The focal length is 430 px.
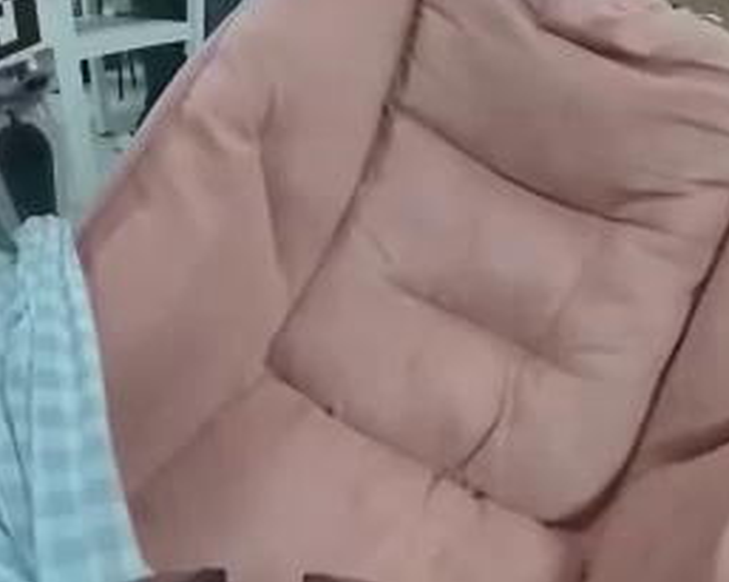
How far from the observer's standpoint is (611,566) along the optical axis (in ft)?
0.932

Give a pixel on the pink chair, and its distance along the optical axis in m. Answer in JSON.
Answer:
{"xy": [548, 276], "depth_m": 0.408}

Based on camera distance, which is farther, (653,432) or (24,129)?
(653,432)

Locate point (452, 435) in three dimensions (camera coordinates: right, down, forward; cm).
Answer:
(8.9, 13.9, 40.5)

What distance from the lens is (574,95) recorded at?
1.224 feet

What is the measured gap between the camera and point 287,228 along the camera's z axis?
392mm

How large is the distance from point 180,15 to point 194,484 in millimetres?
1608

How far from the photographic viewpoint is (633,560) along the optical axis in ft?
0.879

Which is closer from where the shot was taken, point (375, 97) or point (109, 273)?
point (109, 273)

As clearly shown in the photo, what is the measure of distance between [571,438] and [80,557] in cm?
39.3

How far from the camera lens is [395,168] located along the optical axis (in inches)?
16.90

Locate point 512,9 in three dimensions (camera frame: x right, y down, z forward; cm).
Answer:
(14.2, -26.0, 37.1)

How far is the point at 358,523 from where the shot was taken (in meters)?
0.351

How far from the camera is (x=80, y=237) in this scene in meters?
0.254

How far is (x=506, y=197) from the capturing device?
425 mm

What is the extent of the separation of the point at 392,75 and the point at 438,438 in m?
0.360

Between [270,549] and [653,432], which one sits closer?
[270,549]

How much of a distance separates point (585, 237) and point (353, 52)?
0.900 ft
